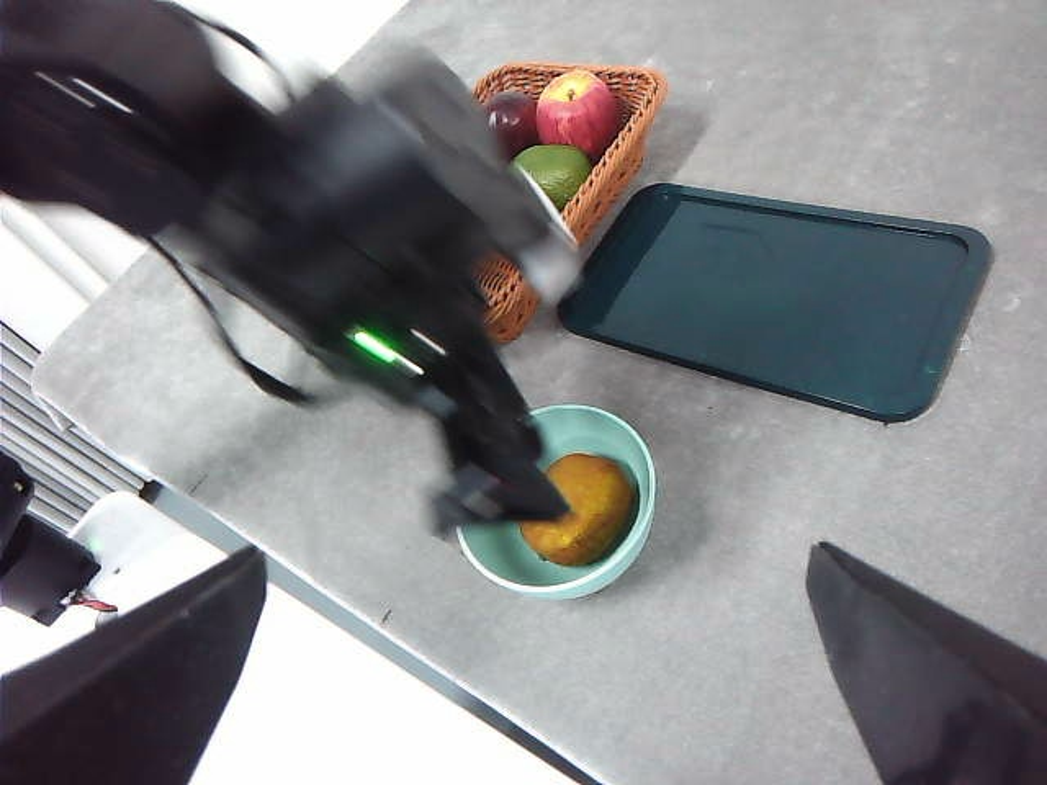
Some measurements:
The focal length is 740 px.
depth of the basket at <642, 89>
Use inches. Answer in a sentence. Looking through the camera, the basket at <642, 89> is about 24.3 in away.
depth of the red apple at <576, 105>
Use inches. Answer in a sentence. Looking through the camera, the red apple at <576, 105> is about 23.7 in away.
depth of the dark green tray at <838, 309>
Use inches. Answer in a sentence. Looking through the camera, the dark green tray at <838, 309> is about 19.5 in away.
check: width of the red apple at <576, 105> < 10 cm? Yes.
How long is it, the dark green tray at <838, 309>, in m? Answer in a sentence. At its longest, the dark green tray at <838, 309> measures roughly 0.267 m.
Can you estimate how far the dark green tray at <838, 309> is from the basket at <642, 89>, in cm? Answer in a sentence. A string stretched from the basket at <642, 89> to the dark green tray at <838, 309> would measure 25.9 cm.
